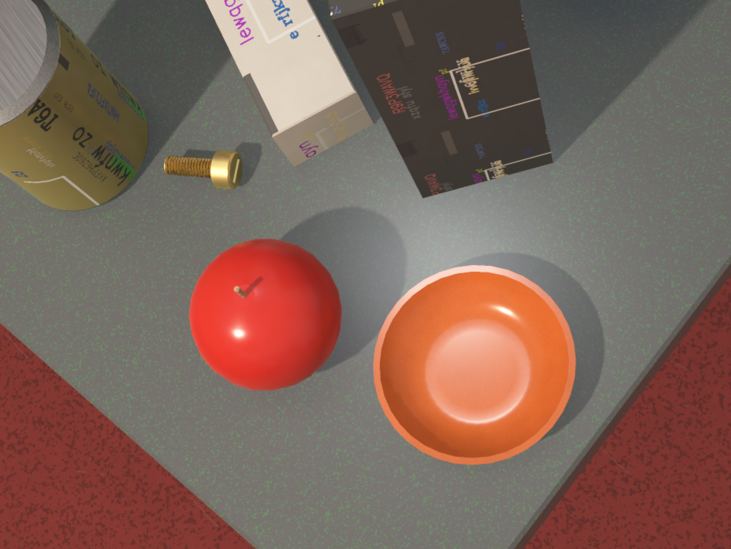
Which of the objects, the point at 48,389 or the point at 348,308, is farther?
the point at 48,389

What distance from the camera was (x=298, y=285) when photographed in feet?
1.74

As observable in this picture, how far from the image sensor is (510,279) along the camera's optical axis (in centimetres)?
55.1

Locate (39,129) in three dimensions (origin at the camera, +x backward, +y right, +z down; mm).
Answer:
(-545, -147, -65)

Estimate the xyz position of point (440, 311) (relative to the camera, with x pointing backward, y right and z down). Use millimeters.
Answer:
(-565, 35, 17)

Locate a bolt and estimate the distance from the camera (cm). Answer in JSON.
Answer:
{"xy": [214, 168], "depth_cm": 60.0}

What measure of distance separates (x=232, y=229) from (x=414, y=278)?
3.85 inches

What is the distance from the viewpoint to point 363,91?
0.61 m

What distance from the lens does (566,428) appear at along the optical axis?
54.3 cm

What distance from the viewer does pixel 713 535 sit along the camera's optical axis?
1.10 metres

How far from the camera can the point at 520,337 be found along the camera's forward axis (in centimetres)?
55.6

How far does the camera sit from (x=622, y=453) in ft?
3.74

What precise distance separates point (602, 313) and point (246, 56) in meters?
0.21

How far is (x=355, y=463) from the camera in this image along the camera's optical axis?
560 millimetres

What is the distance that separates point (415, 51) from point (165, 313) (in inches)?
8.50

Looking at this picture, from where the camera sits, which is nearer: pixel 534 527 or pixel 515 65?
pixel 515 65

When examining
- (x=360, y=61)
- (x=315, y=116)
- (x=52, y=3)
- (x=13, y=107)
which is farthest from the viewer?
(x=52, y=3)

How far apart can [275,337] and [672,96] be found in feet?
0.73
